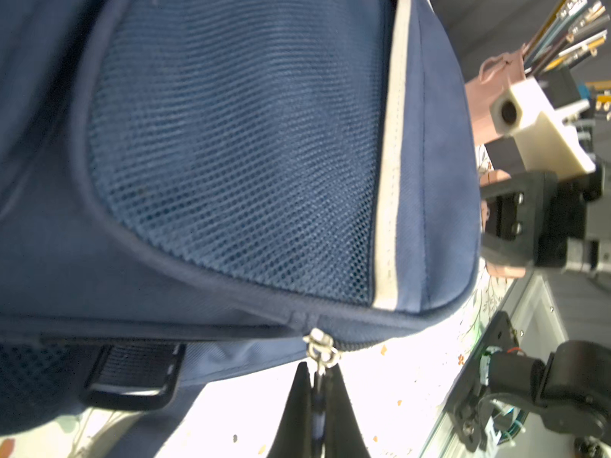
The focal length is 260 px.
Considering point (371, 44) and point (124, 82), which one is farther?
point (371, 44)

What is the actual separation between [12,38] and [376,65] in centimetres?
11.0

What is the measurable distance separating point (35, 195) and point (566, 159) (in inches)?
11.25

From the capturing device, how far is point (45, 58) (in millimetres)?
64

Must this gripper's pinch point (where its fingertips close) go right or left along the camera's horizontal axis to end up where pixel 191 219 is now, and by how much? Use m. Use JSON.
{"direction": "left", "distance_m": 0.031}

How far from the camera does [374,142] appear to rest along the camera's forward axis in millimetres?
94

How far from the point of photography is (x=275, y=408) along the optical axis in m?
0.213

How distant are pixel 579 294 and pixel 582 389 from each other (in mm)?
372

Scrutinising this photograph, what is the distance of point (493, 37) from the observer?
445mm

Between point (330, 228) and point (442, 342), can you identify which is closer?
point (330, 228)

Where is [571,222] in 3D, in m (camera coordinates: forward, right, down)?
(0.169, 0.183, -0.004)

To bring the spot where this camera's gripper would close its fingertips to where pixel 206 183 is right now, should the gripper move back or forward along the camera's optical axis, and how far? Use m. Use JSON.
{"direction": "back", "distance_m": 0.027}

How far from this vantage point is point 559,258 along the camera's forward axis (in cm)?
16.4

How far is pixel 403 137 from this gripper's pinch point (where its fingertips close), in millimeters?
92

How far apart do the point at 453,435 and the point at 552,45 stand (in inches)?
17.82

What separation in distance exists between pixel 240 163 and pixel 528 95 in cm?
23.6

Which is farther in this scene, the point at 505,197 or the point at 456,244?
the point at 505,197

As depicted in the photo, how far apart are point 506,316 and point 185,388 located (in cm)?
47.1

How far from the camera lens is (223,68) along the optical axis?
7.6cm

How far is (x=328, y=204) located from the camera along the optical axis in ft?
0.262

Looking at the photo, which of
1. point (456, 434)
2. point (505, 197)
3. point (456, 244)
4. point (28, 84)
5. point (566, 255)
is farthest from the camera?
point (456, 434)

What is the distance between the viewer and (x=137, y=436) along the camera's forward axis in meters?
0.168

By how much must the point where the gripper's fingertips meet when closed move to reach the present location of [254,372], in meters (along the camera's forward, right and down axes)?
(0.109, -0.043, 0.054)

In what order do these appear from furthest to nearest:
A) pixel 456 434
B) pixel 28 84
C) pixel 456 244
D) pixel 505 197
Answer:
pixel 456 434
pixel 505 197
pixel 456 244
pixel 28 84

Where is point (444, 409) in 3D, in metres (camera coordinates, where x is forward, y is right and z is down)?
(0.316, 0.175, 0.212)

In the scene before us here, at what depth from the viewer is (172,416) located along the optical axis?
177mm

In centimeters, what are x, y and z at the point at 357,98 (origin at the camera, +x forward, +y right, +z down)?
(9.6, 2.0, -4.6)
